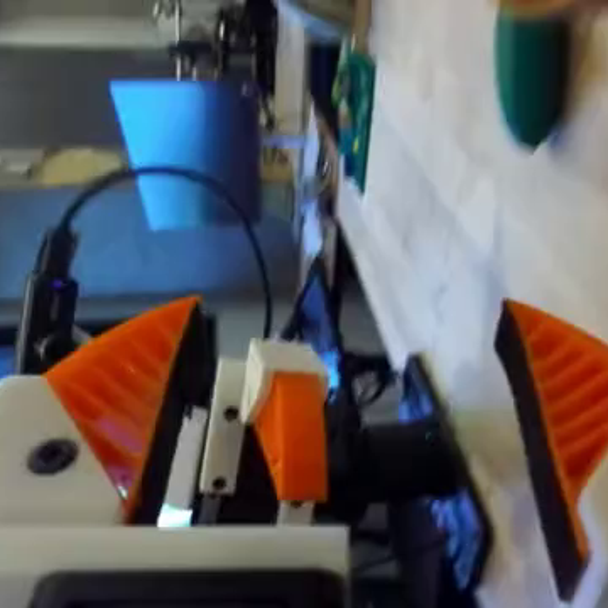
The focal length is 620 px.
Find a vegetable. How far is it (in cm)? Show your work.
Position in the image: (532, 76)
Edges: (499, 78), (568, 82)
Size in pixels = √((568 − 499)² + (82 − 78)²) = 69 px
True size ≈ 3.5 cm
Depth = focal length × true size / size in pixels = 620 × 3.5 / 69 = 31.4 cm
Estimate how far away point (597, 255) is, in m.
0.305
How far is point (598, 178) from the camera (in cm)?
30.2
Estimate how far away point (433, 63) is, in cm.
53.0
